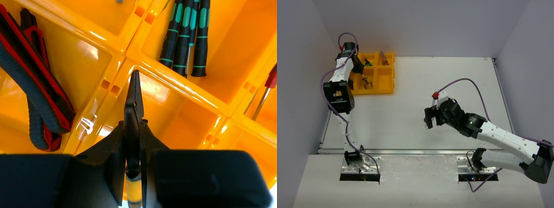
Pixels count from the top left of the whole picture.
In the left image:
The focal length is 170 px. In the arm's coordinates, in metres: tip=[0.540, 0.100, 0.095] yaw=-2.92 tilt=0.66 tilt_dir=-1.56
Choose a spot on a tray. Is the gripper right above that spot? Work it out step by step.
Tray: at (185, 85)
Going straight down, the gripper lands at: (132, 124)
Error right in the image ≈ 0.048 m
Error up in the image ≈ 0.033 m
Image right, in the arm's axes = (cos(yaw), sin(yaw)) = (cos(-2.92), sin(-2.92)) = (-0.976, -0.220)
Image up, in the arm's axes = (-sin(yaw), cos(yaw)) = (0.220, -0.976)
Move = error right × image right + error up × image up = 0.048 × (-0.976, -0.220) + 0.033 × (0.220, -0.976) = (-0.040, -0.043) m
Goal = tip + move = (0.540, 0.100) + (-0.040, -0.043) = (0.500, 0.057) m
Length of the move = √((-0.040)² + (-0.043)²) = 0.059 m
Lined up (within 0.02 m)? 0.059 ≥ 0.02, so no
